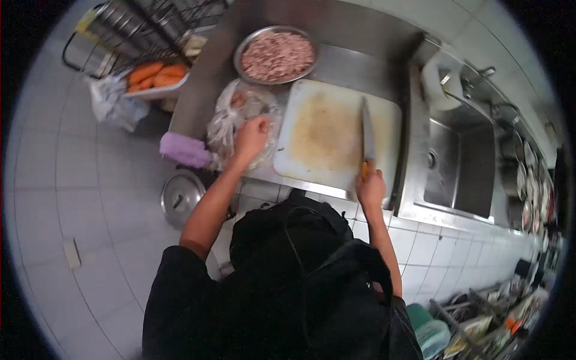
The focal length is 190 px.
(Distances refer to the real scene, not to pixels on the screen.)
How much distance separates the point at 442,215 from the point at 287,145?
0.605 meters

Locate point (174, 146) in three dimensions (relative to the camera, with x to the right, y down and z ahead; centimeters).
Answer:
(-29.3, -11.2, 40.9)

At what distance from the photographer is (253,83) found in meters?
0.549

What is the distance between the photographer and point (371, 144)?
524 mm

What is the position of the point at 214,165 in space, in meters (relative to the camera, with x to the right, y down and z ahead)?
(-0.263, -0.086, 0.632)

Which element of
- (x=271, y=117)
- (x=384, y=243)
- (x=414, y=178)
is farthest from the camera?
(x=271, y=117)

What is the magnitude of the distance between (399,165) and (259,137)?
1.456 ft

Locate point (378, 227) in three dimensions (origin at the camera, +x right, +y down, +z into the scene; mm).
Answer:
(221, 91, 401)

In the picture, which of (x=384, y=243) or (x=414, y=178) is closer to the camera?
(x=384, y=243)

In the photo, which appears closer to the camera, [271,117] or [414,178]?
[414,178]

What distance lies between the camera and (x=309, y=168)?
22.28 inches

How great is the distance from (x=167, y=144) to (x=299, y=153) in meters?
0.388

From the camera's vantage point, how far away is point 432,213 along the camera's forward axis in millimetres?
473

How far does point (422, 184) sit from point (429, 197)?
360mm

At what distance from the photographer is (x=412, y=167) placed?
18.50 inches

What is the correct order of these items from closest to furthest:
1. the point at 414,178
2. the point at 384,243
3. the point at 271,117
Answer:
the point at 384,243 → the point at 414,178 → the point at 271,117

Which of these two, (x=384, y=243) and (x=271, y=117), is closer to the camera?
(x=384, y=243)

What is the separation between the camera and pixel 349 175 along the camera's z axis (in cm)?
55.3

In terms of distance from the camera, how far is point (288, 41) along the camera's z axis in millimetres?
453

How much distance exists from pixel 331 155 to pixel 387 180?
204 mm

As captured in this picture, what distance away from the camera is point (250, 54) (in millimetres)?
522

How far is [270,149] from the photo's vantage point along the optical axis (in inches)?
22.69

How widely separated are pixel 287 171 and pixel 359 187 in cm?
22.8
